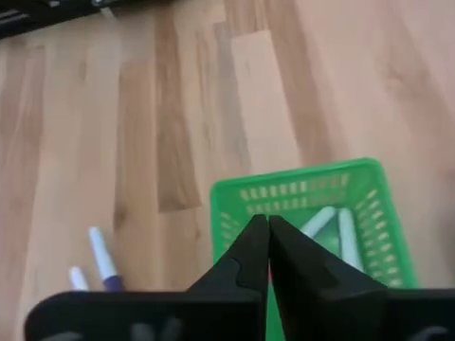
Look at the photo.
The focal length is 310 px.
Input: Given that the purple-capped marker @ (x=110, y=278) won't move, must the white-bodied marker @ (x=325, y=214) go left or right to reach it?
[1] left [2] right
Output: 1
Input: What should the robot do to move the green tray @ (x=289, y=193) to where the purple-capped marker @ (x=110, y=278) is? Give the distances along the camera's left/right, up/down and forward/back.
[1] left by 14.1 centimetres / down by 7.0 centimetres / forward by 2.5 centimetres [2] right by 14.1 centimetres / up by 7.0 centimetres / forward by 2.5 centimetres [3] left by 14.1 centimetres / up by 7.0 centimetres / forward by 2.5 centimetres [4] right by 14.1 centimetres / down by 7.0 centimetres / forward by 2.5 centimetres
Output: 1
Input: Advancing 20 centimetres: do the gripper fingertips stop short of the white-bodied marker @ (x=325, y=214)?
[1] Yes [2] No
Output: 2
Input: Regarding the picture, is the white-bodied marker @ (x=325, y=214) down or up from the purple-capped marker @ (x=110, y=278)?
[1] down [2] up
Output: 2
